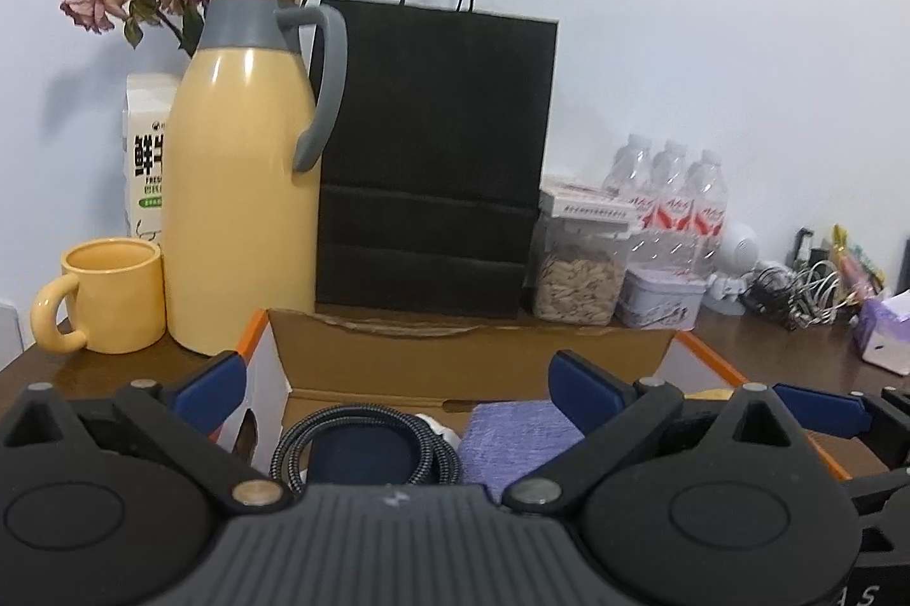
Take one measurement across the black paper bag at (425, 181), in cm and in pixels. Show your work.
Real size ≈ 32.2 cm
Edges: (414, 310), (440, 10)
Apparent size = √((440 - 414)² + (310 - 10)²) = 301 px
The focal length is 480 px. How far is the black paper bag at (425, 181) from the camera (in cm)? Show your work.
Depth = focal length · real size / apparent size = 480 · 32.2 / 301 = 51.3 cm
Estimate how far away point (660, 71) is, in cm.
56.1
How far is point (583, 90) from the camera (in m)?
0.57
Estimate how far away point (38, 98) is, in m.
0.56
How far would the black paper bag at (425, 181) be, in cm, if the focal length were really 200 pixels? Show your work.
Depth = focal length · real size / apparent size = 200 · 32.2 / 301 = 21.4 cm
